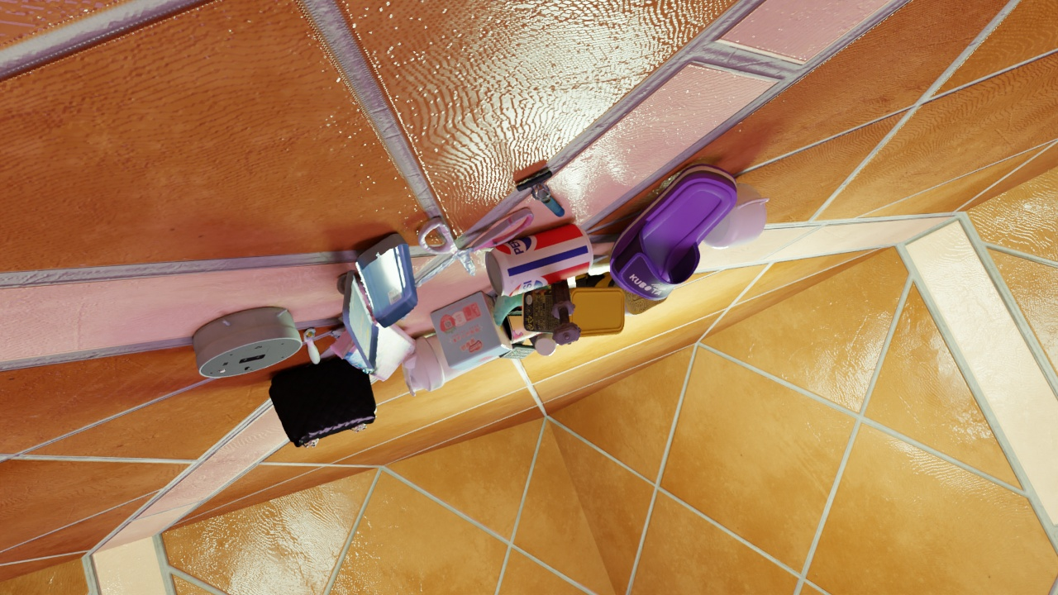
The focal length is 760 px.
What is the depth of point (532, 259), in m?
0.98
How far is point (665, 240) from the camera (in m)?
1.02
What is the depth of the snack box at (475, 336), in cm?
121.2
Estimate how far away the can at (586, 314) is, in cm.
115.4
